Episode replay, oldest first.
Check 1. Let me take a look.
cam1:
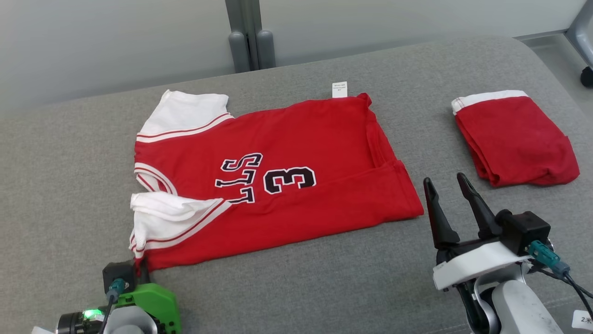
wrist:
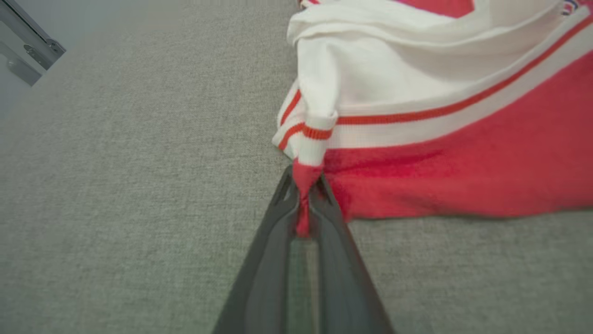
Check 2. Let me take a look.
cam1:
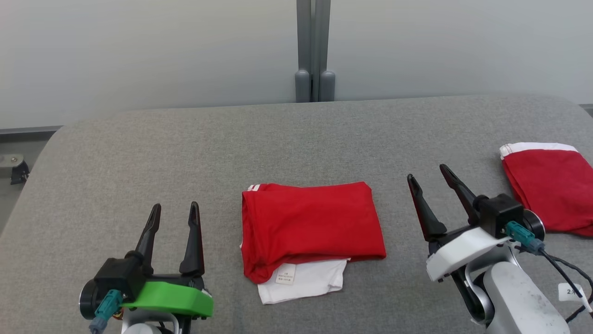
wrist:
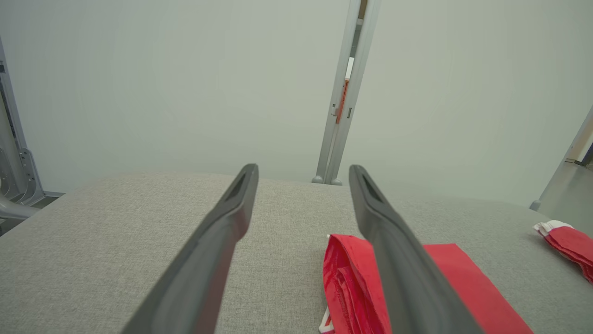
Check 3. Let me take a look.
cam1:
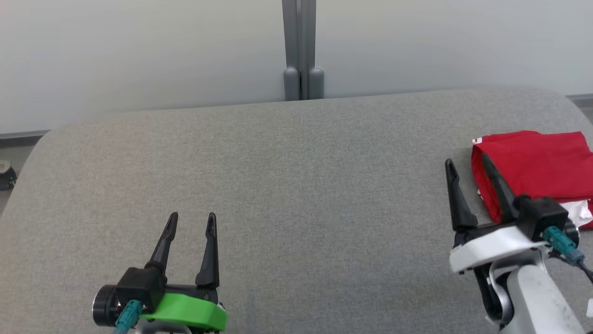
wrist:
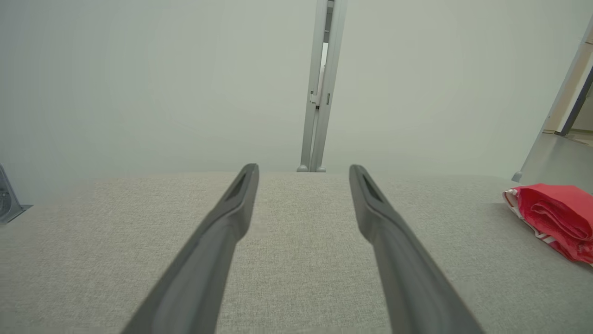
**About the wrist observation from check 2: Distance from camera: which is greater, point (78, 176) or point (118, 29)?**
point (78, 176)

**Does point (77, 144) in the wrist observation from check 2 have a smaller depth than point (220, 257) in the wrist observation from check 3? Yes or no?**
no

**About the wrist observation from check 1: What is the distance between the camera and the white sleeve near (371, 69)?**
10.3 centimetres

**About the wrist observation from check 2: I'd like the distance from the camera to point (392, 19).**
65.2 centimetres

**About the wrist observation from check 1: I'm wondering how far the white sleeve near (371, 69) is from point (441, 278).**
8.8 centimetres

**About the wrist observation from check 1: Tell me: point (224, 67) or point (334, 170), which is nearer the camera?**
point (334, 170)

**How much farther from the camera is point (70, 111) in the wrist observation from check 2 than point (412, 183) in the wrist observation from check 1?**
59.7 centimetres

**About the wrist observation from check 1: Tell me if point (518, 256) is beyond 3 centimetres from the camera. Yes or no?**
yes

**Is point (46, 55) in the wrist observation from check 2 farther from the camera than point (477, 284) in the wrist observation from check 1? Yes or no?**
yes

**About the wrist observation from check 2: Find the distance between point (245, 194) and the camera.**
8.6 centimetres

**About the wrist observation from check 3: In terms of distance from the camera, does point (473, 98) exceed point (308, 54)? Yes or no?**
yes

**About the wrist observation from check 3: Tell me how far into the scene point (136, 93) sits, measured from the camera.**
66.1 centimetres

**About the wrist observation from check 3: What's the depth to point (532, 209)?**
37.0 centimetres

